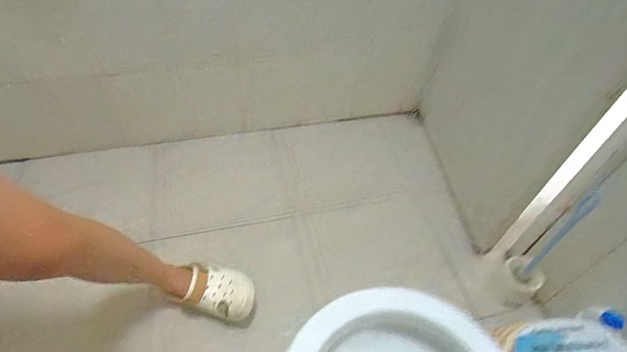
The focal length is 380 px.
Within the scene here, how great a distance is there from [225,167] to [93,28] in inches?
21.55

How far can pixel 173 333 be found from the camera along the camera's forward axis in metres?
0.927

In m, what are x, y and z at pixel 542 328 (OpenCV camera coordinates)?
(0.426, 0.284, 0.703)

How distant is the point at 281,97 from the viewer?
4.096 feet

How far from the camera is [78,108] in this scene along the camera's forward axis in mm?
1155

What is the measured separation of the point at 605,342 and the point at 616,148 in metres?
0.375

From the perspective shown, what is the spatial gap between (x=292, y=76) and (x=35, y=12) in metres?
0.683

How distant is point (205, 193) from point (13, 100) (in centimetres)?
59.8

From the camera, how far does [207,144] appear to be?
132.0cm

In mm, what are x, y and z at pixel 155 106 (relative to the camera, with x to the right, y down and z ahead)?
(-509, -223, 1218)

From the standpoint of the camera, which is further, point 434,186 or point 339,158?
point 339,158

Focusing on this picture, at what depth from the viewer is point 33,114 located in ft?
3.681

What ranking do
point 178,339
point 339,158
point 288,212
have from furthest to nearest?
point 339,158 > point 288,212 > point 178,339

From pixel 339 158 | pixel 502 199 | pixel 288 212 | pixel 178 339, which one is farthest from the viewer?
pixel 339 158

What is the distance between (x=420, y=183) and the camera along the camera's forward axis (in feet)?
3.977

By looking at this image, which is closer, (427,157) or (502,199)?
(502,199)

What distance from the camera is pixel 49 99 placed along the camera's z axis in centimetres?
111.3

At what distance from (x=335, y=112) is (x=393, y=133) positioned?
8.74 inches

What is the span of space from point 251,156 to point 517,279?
879 mm

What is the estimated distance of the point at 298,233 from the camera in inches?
43.53

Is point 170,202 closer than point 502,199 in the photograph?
No

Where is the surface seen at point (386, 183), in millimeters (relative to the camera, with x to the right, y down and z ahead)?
(249, 24, 1288)

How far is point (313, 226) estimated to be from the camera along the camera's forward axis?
111.8 centimetres
